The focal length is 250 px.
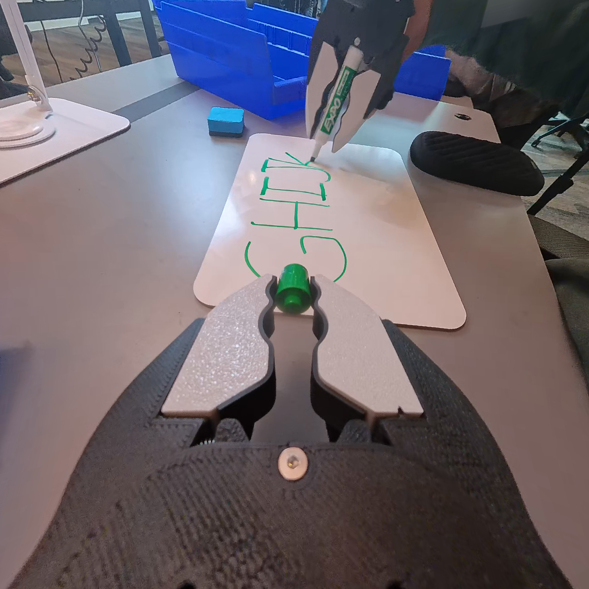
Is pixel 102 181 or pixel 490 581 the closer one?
pixel 490 581

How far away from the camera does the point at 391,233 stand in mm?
267

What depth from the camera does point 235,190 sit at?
288 millimetres

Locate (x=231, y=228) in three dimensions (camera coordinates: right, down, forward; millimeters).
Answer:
(-64, -67, 250)

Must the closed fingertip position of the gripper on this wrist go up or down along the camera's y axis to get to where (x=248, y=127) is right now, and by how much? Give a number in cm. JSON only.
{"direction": "up", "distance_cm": 26.0}

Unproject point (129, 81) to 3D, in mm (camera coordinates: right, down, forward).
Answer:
(-310, -400, 465)

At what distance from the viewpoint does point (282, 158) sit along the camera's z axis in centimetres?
34.3

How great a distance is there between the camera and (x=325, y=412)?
0.242 feet

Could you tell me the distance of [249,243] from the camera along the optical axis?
238 mm

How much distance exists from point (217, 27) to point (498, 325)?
0.537 meters

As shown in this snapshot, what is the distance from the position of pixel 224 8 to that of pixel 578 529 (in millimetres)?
850

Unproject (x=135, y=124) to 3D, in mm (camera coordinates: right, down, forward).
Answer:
(-235, -250, 364)

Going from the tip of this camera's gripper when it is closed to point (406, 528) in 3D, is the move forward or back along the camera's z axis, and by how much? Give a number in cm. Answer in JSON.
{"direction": "back", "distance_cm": 10.3}

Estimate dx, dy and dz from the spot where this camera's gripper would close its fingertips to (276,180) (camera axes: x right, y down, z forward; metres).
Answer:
(-0.022, -0.134, 0.164)

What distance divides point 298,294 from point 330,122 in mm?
286

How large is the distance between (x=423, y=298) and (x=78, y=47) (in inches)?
184.27

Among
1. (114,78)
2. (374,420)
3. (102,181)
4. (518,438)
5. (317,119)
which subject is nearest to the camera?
(374,420)

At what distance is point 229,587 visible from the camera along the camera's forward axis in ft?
0.119

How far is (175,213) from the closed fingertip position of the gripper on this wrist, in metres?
0.181

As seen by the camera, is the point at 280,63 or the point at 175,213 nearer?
the point at 175,213

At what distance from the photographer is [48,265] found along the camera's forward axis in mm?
203

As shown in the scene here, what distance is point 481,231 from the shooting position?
0.936ft

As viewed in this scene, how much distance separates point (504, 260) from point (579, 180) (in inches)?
119.14

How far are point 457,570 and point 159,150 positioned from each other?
425 millimetres

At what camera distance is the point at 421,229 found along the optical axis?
0.907ft

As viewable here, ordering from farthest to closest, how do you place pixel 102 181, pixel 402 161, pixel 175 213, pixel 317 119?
1. pixel 402 161
2. pixel 317 119
3. pixel 102 181
4. pixel 175 213

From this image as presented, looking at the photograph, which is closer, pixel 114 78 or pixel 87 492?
pixel 87 492
